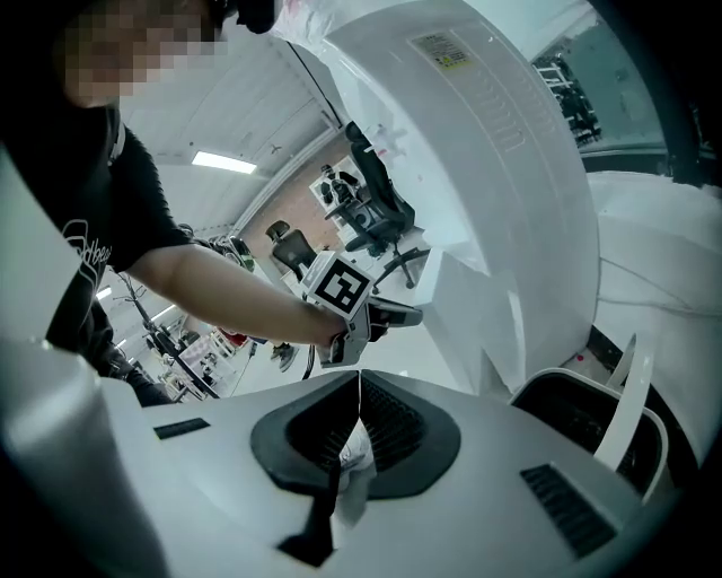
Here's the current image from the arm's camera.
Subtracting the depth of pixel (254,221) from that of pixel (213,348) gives -1.78 m.
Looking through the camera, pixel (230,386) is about 2.00 m away.
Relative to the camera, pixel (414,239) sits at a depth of 2.21 m.
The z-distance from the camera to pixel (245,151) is 2.16 m.
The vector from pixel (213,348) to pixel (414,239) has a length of 3.45 m.
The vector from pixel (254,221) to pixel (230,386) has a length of 3.82 m.
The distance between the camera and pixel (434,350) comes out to 0.68 m.
